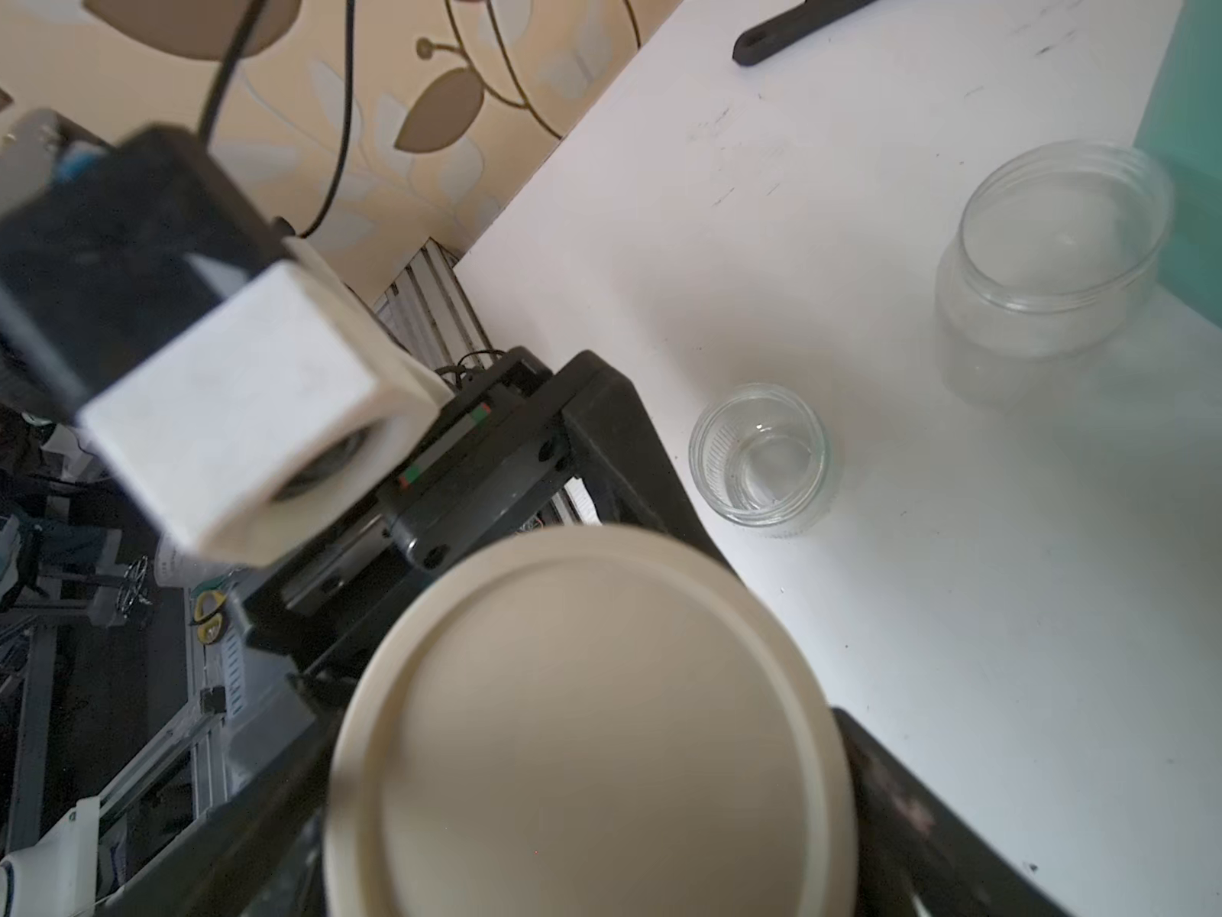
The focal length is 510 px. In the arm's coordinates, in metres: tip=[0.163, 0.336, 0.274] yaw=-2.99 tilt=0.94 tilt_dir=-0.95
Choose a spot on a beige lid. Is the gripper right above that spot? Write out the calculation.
Beige lid: pixel (586, 756)
Where the gripper would land: (811, 675)
Offset right in the picture ~ 0.009 m, ignoring height (the point only appears left of the landing spot because of the viewpoint)
Offset up in the picture ~ 0.001 m
Picture right, in the arm's axes = (cos(yaw), sin(yaw)) = (cos(-2.99), sin(-2.99)) = (-0.989, -0.151)
Picture up, in the arm's axes = (-sin(yaw), cos(yaw)) = (0.151, -0.989)
Move = offset right * picture right + offset up * picture up = 0.009 * (-0.989, -0.151) + 0.001 * (0.151, -0.989) = (-0.009, -0.002) m
Goal = tip + move = (0.163, 0.336) + (-0.009, -0.002) = (0.154, 0.334) m
Distance to move = sqrt((-0.009)**2 + (-0.002)**2) = 0.009 m
Lined up (within 0.02 m)? 0.009 < 0.02, so yes
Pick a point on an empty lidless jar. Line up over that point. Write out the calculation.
Empty lidless jar: pixel (1062, 254)
Where the gripper would land: (811, 675)
Offset right in the picture ~ 0.127 m
Offset up in the picture ~ 0.149 m
Picture right, in the arm's axes = (cos(yaw), sin(yaw)) = (cos(-2.99), sin(-2.99)) = (-0.989, -0.151)
Picture up, in the arm's axes = (-sin(yaw), cos(yaw)) = (0.151, -0.989)
Move = offset right * picture right + offset up * picture up = 0.127 * (-0.989, -0.151) + 0.149 * (0.151, -0.989) = (-0.103, -0.167) m
Goal = tip + move = (0.163, 0.336) + (-0.103, -0.167) = (0.060, 0.169) m
Distance to move = sqrt((-0.103)**2 + (-0.167)**2) = 0.196 m
Lined up before the move (within 0.02 m)? 0.196 >= 0.02, so no
